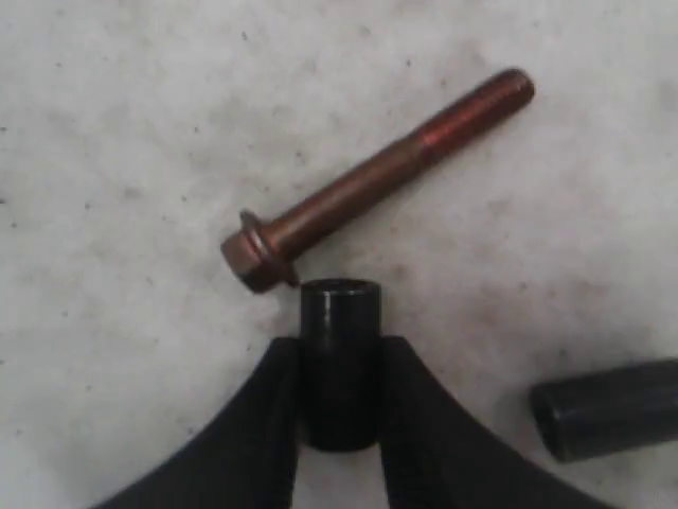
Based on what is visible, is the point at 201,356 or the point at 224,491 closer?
the point at 224,491

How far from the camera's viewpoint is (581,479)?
13.2 centimetres

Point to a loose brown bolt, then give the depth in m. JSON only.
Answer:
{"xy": [371, 186], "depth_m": 0.108}

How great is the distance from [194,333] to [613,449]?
9.7cm

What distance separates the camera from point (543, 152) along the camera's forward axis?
0.119 m

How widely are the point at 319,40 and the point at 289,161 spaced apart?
0.027 meters

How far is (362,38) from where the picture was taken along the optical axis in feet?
0.370

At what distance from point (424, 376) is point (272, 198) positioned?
0.050 m

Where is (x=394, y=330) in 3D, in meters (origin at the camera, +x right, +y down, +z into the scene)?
(0.013, 0.024, 0.123)

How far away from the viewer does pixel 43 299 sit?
11.7 centimetres

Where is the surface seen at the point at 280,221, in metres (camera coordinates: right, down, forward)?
(-0.012, -0.002, 0.108)

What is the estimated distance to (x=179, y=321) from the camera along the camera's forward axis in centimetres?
12.0

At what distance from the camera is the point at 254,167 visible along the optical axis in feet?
0.378

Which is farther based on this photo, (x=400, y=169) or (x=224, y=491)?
(x=400, y=169)

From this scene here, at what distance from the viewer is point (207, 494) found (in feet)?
0.202

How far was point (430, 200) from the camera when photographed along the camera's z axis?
11.9 cm

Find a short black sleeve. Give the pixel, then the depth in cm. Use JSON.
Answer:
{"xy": [339, 339], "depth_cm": 10.4}

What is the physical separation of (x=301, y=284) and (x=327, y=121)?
0.120ft
